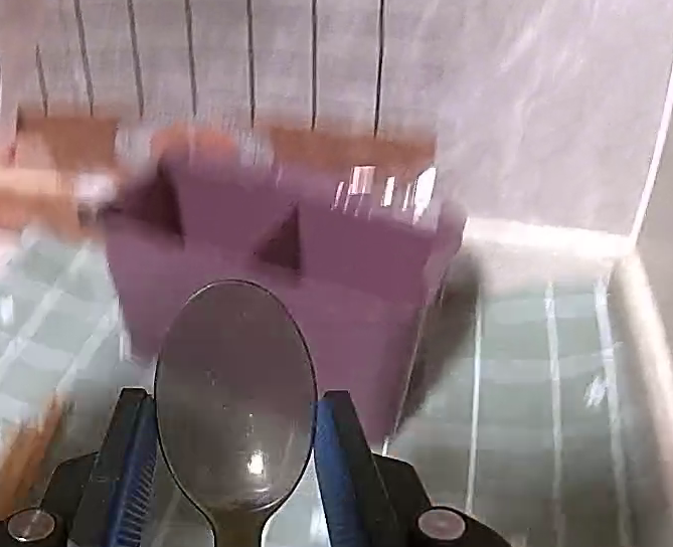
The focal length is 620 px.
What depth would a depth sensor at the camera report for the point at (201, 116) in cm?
39.6

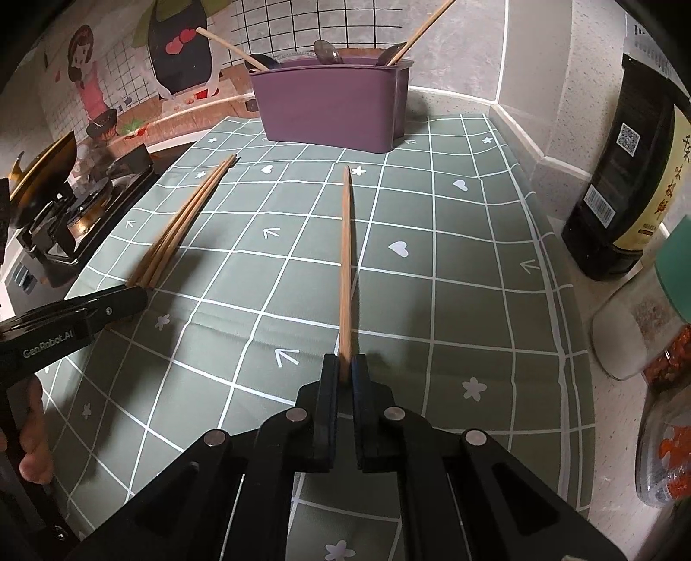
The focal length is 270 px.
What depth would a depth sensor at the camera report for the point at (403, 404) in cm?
11.9

